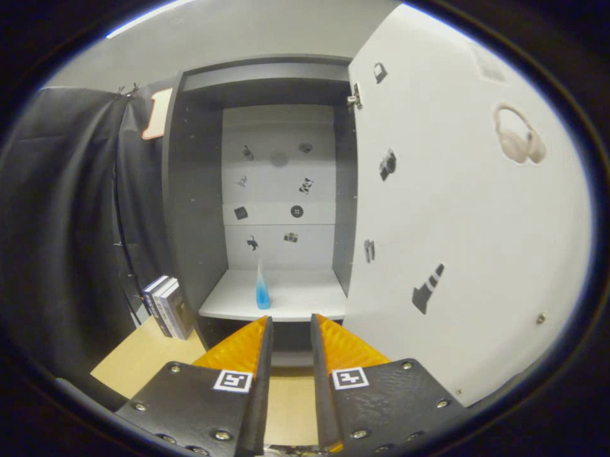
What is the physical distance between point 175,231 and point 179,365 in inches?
13.22

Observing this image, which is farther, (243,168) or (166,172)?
(243,168)

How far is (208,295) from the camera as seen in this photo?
458 millimetres

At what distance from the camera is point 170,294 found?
0.57 m

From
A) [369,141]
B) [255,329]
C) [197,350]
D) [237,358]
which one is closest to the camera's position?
[237,358]

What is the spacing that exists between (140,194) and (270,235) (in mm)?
630

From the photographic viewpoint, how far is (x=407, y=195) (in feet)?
0.69

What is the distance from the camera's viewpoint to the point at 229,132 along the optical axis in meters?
0.56

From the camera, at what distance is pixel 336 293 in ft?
1.64

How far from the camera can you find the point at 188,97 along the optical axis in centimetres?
30.4

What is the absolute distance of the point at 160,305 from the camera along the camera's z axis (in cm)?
55.4

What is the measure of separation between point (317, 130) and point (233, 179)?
0.32 meters

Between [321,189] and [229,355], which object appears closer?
[229,355]

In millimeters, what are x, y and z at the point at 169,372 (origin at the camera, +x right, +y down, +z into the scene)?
(-57, 71, 53)

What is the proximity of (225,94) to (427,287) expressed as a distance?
561 mm

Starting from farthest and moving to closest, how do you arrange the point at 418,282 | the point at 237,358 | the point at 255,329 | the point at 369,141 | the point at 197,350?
the point at 197,350
the point at 369,141
the point at 418,282
the point at 255,329
the point at 237,358

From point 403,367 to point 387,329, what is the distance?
0.21 metres

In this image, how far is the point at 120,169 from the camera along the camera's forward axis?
62.3cm

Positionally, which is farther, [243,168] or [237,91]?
[243,168]

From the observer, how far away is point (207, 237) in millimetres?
493

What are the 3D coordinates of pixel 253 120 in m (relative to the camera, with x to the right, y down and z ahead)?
(-0.155, -0.392, 0.556)

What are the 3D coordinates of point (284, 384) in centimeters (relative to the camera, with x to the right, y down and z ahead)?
(-5.0, 53.9, 45.2)

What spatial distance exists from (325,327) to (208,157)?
1.756 ft
